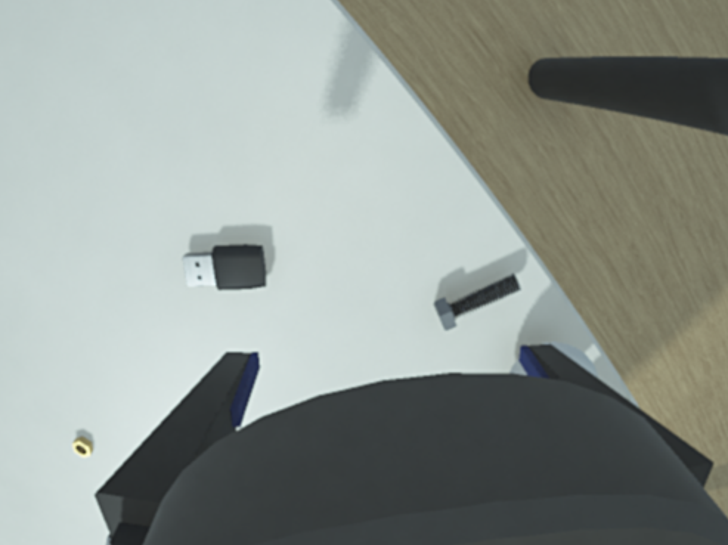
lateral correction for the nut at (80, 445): left
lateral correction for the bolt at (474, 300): right
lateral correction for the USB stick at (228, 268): left
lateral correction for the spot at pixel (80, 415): left
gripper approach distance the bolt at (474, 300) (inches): 2
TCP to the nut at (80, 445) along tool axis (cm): 6
